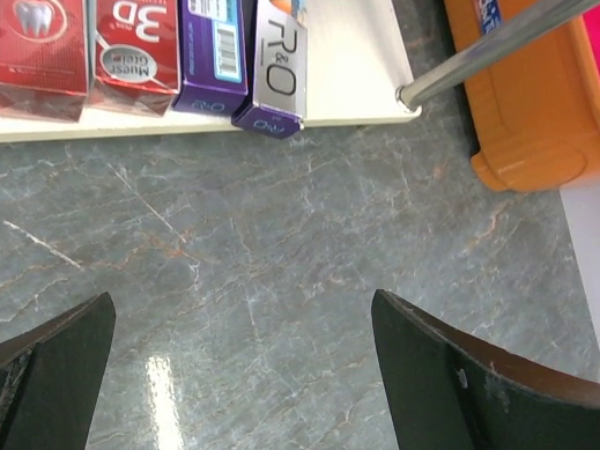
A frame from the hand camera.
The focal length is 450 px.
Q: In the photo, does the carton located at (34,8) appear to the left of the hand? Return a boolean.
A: True
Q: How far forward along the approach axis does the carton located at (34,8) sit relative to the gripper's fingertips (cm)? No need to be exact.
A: 20
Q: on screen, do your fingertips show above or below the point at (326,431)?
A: Above
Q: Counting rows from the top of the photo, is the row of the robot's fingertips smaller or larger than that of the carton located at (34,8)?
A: Larger
